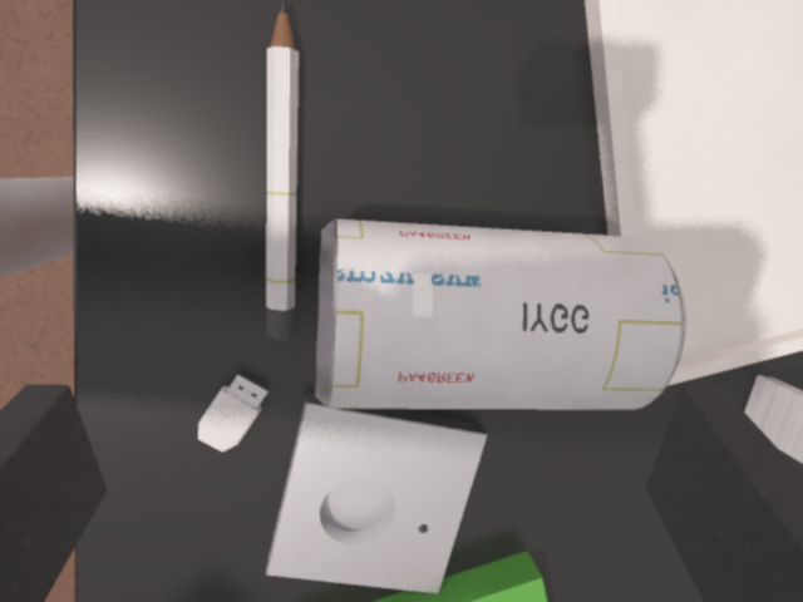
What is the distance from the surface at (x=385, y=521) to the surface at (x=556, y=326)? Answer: 13.3 cm
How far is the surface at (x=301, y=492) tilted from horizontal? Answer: 0°
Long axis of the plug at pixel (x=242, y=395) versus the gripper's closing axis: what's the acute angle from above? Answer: 56°
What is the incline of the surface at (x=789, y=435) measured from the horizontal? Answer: 90°
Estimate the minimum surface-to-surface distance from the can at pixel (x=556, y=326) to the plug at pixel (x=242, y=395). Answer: 2.8 cm
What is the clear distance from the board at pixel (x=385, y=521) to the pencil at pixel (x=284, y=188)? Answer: 2.8 cm
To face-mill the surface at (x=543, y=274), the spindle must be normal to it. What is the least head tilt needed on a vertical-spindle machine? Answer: 42°
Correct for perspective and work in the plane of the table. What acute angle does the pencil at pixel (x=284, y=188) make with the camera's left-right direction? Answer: 86°
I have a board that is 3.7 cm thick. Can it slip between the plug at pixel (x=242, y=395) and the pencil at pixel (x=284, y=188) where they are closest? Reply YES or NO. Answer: NO
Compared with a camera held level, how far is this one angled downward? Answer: 74°
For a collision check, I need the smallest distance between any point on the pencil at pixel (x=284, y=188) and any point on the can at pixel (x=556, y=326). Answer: 0.9 cm
